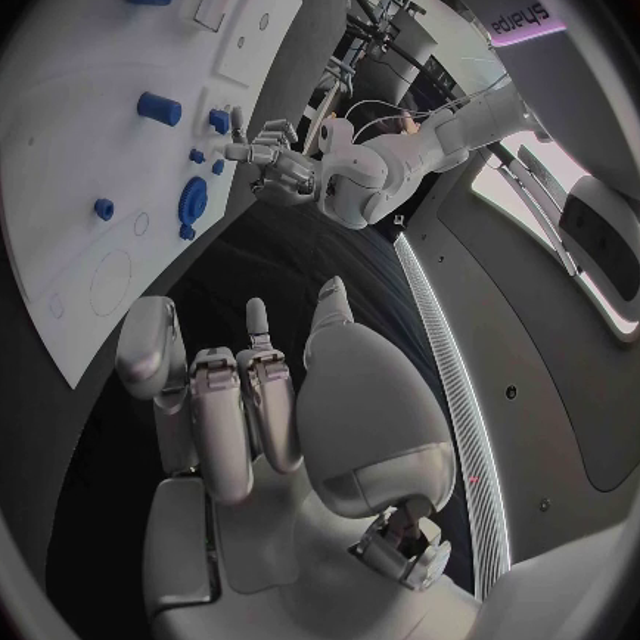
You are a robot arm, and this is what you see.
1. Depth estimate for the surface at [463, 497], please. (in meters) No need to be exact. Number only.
0.7
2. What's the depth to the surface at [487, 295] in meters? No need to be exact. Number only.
1.3
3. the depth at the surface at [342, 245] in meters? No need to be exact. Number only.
1.6
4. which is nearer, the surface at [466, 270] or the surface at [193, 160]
surface at [193, 160]
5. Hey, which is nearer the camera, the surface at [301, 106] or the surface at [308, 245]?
surface at [301, 106]
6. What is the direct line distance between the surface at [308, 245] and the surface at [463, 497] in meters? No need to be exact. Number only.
1.5
